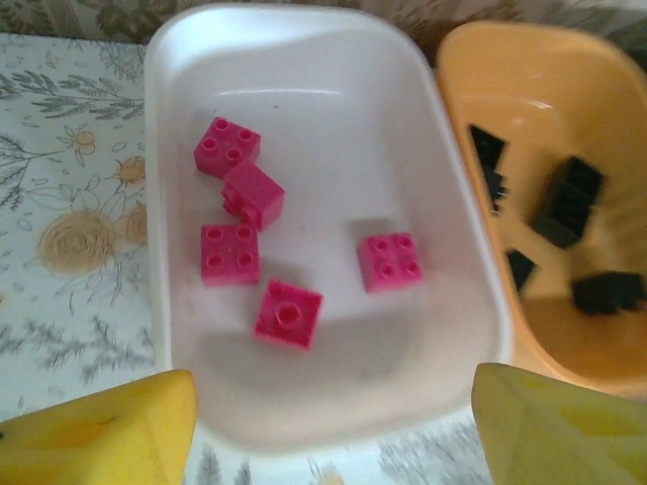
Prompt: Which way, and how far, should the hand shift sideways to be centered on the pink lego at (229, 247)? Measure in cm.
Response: 5.7 cm left

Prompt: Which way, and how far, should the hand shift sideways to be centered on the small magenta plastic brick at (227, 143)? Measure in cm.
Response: 6.4 cm left

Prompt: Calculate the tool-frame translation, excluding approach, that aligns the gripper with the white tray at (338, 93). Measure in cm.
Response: 0.6 cm right and 4.4 cm up

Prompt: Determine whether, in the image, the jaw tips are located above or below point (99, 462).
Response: above

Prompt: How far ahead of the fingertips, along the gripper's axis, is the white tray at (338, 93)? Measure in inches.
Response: 9.6 in

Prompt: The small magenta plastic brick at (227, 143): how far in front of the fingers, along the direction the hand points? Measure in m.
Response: 0.178 m

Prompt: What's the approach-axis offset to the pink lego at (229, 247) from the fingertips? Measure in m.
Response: 0.129 m

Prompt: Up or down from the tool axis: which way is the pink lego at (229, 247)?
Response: down

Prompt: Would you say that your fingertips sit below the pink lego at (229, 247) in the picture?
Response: yes

